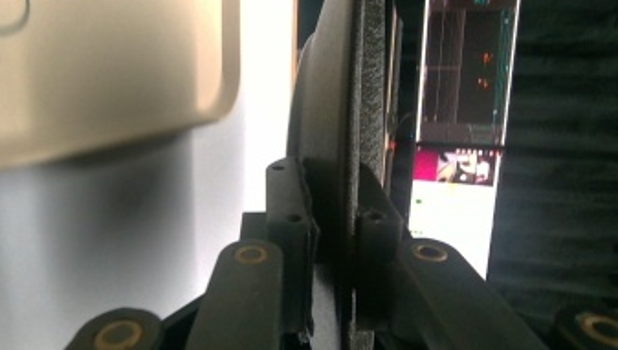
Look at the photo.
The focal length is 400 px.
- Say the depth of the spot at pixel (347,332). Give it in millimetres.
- 79 mm.
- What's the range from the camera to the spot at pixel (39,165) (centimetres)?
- 14.1 cm.
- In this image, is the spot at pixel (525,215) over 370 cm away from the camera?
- Nope.
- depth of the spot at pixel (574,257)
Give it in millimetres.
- 2070 mm.
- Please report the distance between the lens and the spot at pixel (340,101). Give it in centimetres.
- 8.0 cm.
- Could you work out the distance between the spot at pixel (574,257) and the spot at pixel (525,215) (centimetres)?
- 31.7 cm.
